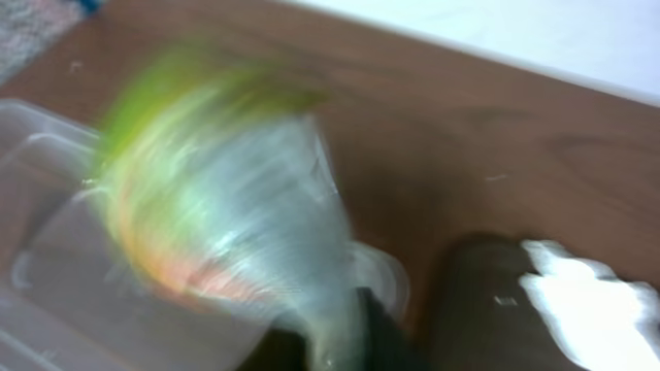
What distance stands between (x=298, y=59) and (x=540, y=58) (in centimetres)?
27.5

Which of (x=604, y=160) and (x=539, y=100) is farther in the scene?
(x=539, y=100)

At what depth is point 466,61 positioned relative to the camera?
389 mm

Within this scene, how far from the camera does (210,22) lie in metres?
0.437

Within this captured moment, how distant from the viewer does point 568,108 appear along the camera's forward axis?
0.351m

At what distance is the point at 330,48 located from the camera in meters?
0.405

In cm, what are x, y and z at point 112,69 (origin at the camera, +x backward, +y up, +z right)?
(-39.8, 14.0, -26.4)

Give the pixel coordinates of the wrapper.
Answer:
[207, 186]

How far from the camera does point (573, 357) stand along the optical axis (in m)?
0.237

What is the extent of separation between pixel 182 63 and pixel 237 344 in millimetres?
326

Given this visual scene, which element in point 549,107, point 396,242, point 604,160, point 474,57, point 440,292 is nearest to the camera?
point 440,292

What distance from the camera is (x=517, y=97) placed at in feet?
1.181

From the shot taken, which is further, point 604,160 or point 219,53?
point 219,53

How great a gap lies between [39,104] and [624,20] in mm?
607

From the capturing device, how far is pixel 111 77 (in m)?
0.391

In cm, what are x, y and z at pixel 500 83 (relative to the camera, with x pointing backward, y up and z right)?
(-37.0, 11.4, 18.7)

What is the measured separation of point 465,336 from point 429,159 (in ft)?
0.520

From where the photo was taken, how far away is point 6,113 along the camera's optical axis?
364mm
